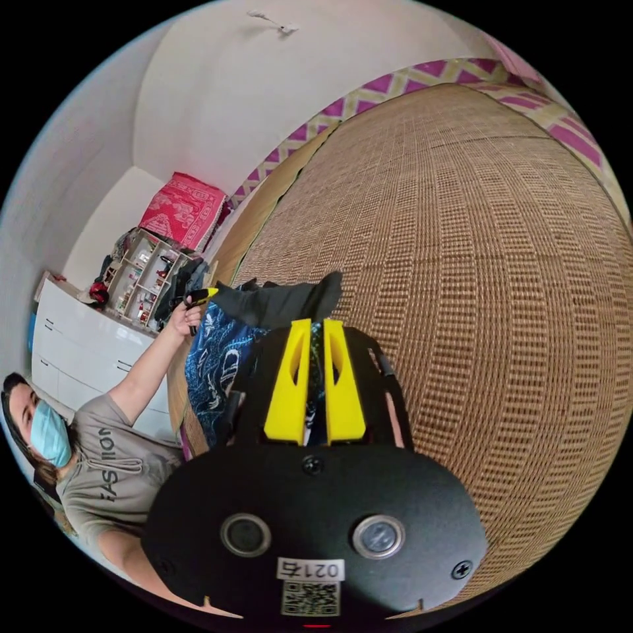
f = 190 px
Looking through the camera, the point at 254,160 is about five feet away.
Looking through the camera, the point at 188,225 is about six feet away.
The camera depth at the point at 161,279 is seven feet.
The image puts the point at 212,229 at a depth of seven feet.
